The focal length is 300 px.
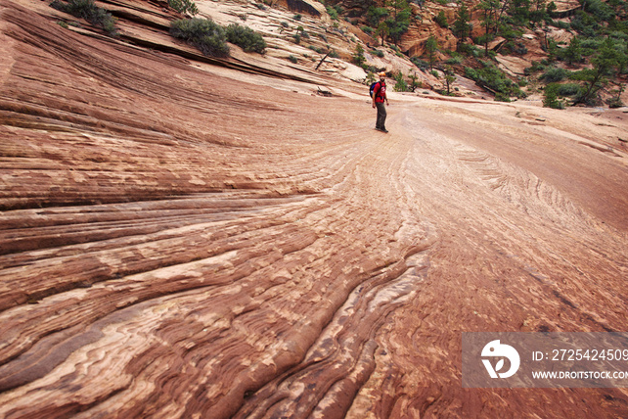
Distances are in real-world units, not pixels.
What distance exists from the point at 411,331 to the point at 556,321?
1.49 meters

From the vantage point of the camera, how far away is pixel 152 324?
172cm

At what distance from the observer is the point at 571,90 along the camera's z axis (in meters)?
39.4

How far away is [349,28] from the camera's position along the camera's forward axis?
45222 millimetres

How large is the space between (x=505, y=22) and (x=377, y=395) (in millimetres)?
89330

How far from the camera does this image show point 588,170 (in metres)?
9.62

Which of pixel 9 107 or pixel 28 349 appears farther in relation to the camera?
pixel 9 107

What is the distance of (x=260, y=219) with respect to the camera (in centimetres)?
315

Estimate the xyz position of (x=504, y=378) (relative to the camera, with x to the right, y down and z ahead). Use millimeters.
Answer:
(1350, 1203, 2152)

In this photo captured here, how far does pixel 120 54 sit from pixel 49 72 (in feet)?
12.9

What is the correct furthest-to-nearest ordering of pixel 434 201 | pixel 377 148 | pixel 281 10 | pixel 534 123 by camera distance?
pixel 281 10, pixel 534 123, pixel 377 148, pixel 434 201

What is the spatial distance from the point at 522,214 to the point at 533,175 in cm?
365

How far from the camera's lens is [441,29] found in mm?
60797

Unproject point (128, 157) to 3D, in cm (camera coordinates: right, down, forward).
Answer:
(-187, -52, 301)

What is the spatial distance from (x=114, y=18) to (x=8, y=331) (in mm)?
13659

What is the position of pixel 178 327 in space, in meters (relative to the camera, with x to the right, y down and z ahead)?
(-0.81, 0.70, 1.76)

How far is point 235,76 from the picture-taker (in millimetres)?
12534

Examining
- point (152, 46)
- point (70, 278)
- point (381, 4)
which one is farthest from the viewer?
point (381, 4)

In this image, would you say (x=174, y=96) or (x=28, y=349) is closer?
(x=28, y=349)

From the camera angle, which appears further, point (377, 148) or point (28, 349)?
point (377, 148)

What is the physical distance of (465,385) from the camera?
2058 mm

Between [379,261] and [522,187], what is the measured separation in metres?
6.24

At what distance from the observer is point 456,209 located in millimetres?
5282
